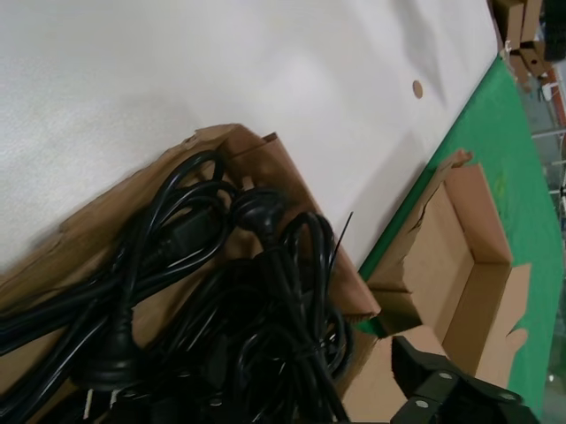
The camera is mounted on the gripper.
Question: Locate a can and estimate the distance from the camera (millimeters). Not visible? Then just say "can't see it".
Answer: can't see it

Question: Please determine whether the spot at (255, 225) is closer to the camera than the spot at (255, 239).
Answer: yes

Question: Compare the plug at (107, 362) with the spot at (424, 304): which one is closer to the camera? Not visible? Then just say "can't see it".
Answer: the plug at (107, 362)

